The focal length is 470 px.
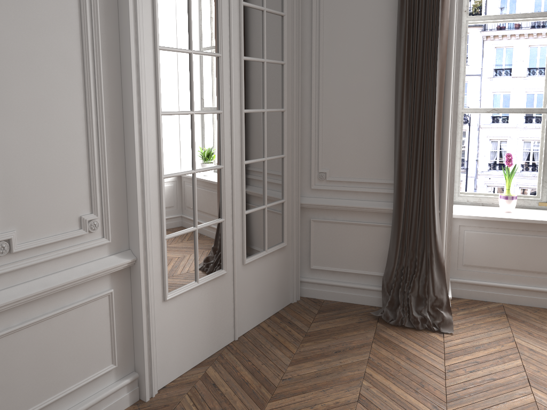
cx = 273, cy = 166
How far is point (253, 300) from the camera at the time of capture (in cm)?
327

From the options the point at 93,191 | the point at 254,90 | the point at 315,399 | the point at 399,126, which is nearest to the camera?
the point at 93,191

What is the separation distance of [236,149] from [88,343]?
54.0 inches

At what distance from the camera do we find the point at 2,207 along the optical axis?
188cm

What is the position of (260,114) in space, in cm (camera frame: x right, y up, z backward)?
(-9, 35, -318)

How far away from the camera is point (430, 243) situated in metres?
3.32

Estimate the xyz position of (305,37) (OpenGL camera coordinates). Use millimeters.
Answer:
(244, 976, -3570)

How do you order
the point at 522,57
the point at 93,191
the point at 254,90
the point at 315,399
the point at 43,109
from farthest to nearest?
the point at 522,57, the point at 254,90, the point at 315,399, the point at 93,191, the point at 43,109

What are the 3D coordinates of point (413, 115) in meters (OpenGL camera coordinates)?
(0.99, 0.36, -3.32)

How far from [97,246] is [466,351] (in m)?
2.32

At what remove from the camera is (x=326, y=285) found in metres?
3.74

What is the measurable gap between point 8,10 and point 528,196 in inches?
154

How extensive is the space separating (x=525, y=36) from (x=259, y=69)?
15.5 feet

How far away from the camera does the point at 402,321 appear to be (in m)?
3.30

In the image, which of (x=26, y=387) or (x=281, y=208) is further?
(x=281, y=208)

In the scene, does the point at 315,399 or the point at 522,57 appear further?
the point at 522,57

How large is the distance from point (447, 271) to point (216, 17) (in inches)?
94.4

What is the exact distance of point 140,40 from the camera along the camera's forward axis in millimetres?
2277

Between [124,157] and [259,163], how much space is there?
1.08m

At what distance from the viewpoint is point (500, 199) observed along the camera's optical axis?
3.72 meters

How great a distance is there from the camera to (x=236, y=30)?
9.53 feet

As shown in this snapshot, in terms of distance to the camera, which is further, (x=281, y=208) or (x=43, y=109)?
(x=281, y=208)

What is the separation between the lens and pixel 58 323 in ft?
6.90
